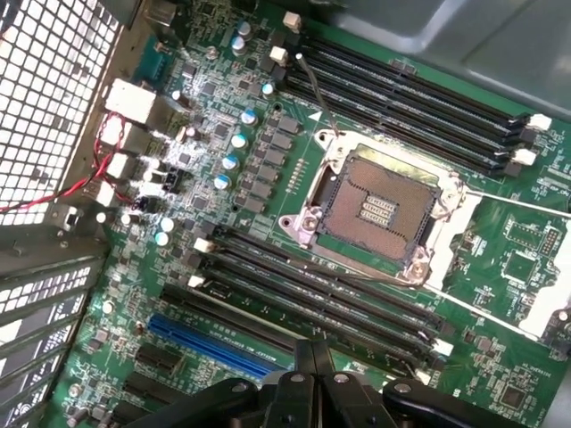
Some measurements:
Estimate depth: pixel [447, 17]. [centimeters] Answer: 16.8 cm
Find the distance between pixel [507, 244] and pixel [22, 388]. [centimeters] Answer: 29.0 cm
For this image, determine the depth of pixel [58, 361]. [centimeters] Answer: 21.7 cm
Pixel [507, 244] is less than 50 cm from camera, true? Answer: yes
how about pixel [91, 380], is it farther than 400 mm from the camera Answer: no
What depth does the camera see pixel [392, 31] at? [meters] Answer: 0.201 m
